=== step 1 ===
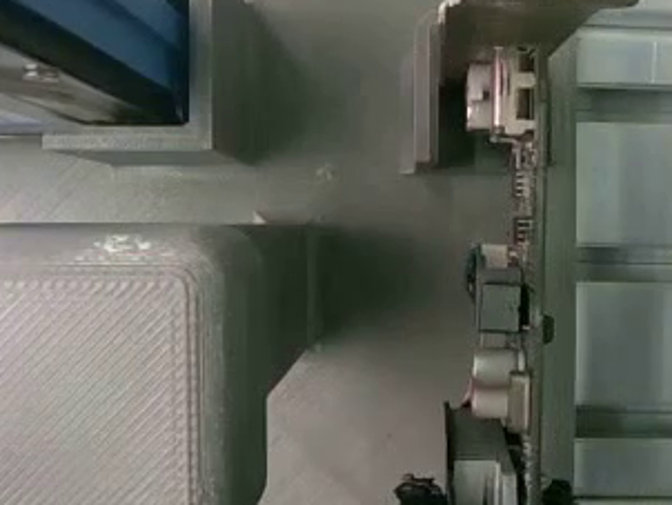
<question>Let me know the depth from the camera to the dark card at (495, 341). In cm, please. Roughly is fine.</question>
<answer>15 cm.</answer>
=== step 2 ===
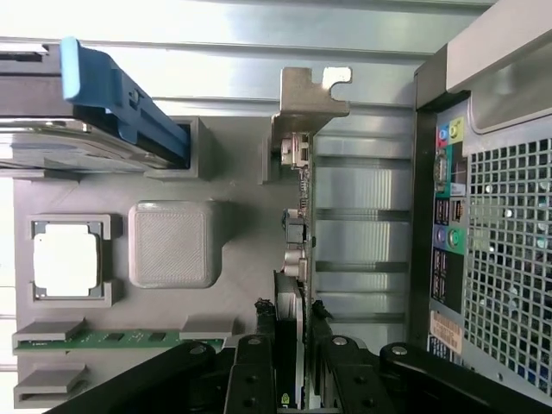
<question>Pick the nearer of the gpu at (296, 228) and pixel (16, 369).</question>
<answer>The gpu at (296, 228).</answer>
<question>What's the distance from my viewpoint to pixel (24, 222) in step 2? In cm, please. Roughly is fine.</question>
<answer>24 cm.</answer>
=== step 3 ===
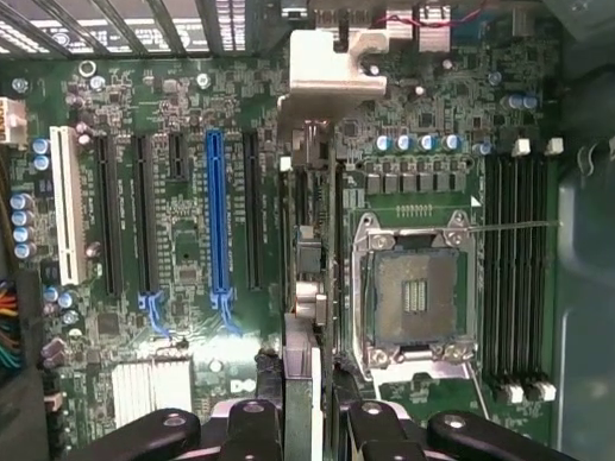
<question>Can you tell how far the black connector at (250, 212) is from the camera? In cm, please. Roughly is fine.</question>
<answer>27 cm.</answer>
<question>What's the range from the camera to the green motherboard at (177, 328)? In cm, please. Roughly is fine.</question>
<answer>27 cm.</answer>
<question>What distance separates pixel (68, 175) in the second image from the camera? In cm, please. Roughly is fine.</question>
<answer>23 cm.</answer>
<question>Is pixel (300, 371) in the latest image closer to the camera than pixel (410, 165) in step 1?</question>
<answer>Yes.</answer>
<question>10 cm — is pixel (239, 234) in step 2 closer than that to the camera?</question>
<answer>No.</answer>
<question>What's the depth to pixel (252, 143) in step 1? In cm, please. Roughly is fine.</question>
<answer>21 cm.</answer>
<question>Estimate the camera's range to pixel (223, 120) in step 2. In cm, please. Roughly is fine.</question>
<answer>25 cm.</answer>
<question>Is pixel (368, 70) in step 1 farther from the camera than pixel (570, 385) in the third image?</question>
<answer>No.</answer>
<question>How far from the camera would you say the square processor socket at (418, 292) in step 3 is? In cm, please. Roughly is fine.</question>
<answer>29 cm.</answer>
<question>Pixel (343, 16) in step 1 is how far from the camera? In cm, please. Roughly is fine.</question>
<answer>21 cm.</answer>
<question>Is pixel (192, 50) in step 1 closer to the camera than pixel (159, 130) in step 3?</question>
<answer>Yes.</answer>
